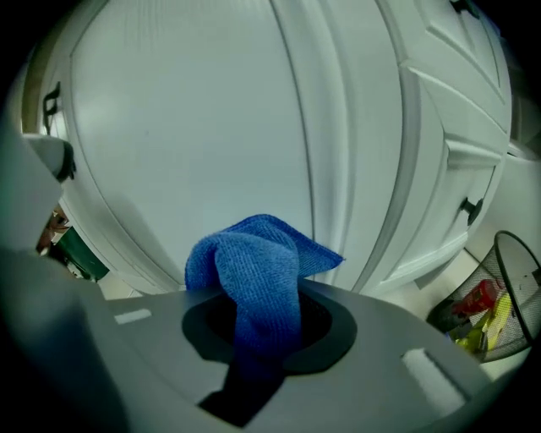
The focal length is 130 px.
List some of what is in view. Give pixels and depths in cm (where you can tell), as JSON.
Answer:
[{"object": "wire bin", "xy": [498, 296]}, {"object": "sink cabinet", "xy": [186, 127]}, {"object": "blue cloth", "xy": [251, 262], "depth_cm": 7.1}]

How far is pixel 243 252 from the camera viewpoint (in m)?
0.074

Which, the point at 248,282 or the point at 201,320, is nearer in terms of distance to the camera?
the point at 201,320

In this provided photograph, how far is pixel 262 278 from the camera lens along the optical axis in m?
0.067

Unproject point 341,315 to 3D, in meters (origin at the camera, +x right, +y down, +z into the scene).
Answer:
(0.034, 0.050, 0.048)

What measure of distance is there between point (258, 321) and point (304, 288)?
0.036 m

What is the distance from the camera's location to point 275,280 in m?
0.068

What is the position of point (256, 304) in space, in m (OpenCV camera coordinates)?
(-0.009, 0.051, 0.063)

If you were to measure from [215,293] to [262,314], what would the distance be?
0.030m

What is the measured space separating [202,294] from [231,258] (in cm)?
2.8

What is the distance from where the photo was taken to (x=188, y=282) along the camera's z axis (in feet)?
0.281

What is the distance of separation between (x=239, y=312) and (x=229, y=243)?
0.141ft

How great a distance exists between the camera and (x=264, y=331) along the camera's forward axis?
0.190ft

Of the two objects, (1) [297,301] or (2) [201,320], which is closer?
(2) [201,320]

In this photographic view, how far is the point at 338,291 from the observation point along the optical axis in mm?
69

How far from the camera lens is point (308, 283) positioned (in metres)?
0.082

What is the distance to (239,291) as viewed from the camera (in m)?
0.066
